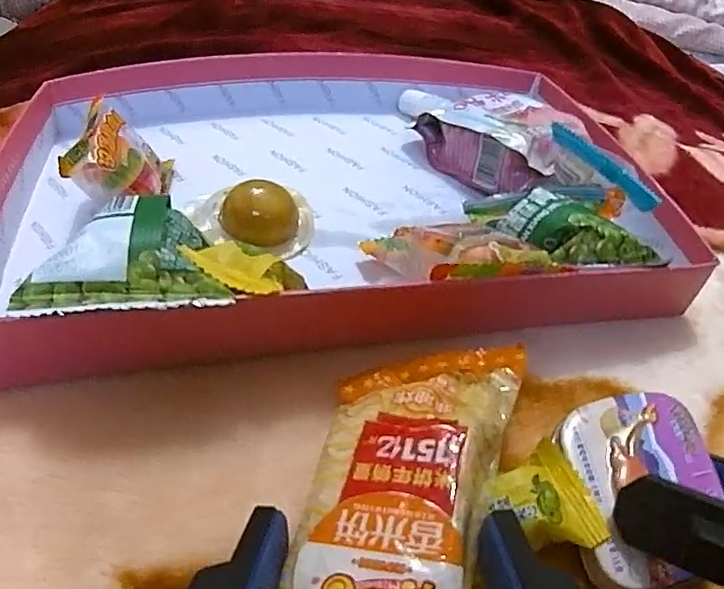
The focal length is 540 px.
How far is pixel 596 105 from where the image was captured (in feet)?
1.344

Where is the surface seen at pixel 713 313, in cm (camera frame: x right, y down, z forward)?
(16.3, 0.2, 21.1)

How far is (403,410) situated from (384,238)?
80mm

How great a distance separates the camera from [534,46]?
1.853 feet

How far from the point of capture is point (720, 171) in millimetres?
337

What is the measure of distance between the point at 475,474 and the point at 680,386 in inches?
4.53

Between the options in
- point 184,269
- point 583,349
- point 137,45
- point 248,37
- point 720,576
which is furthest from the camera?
point 248,37

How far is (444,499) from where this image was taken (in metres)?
0.105

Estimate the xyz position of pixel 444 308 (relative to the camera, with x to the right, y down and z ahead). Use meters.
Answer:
(0.025, 0.004, 0.161)

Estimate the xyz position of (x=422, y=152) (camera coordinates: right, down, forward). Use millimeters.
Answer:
(29, -72, 261)

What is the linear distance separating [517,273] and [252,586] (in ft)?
0.376

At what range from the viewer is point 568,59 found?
1.740 feet

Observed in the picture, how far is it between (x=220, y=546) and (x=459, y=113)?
0.202 m

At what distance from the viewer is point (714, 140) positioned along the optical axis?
0.421 meters

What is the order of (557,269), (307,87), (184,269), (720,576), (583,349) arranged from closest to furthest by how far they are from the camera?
(720,576) < (184,269) < (557,269) < (583,349) < (307,87)

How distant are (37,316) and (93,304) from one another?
17 mm

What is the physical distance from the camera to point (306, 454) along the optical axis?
0.140 meters

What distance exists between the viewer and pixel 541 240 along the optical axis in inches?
7.14

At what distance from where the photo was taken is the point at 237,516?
0.408 ft

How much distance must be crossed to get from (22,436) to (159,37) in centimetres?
42.2

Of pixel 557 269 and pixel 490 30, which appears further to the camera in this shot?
pixel 490 30

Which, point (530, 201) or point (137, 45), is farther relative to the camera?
point (137, 45)
